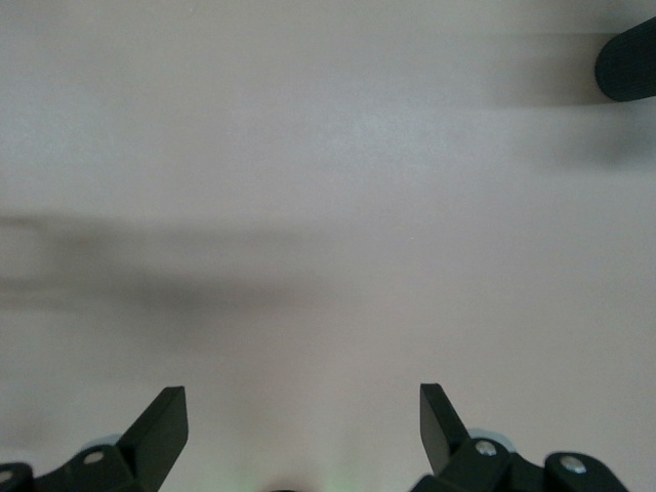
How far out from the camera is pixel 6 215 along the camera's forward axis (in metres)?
0.602

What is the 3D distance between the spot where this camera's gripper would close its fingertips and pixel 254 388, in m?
0.538

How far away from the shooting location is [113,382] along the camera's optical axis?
65.4cm

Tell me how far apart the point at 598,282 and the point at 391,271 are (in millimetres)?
336

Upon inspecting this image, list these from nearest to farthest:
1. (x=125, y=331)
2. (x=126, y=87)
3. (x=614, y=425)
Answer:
(x=126, y=87) < (x=125, y=331) < (x=614, y=425)

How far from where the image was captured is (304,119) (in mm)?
583

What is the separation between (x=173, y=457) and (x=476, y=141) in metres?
0.578

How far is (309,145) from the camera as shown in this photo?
59.0 cm

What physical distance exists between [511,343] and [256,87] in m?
0.569

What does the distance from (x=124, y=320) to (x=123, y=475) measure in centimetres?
61.0

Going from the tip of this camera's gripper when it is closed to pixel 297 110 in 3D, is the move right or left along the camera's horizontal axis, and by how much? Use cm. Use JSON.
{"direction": "left", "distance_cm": 3.7}

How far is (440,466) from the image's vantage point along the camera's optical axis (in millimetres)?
128

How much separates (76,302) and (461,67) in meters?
0.694

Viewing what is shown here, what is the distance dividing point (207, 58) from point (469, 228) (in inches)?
18.24

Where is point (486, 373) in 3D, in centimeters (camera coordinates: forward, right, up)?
(65.9, 26.0, -21.0)

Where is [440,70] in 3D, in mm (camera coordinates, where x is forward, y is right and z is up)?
(572, 159, 257)

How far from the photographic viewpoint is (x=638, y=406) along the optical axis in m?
0.673

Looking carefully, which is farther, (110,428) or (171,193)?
(110,428)

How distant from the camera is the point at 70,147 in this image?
585mm

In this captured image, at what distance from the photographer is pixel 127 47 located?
56.2 cm

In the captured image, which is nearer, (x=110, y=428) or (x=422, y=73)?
(x=422, y=73)

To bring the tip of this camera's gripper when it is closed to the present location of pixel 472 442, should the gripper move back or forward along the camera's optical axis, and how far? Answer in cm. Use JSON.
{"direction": "back", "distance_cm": 5.7}

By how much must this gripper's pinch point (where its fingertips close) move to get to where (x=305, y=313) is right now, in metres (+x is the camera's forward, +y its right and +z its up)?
(0.472, -0.028, -0.045)

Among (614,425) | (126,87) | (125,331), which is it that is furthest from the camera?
(614,425)

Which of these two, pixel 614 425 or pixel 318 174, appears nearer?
pixel 318 174

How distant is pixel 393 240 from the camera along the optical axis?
0.616 metres

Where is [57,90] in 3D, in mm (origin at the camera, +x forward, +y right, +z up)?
(571, -396, 228)
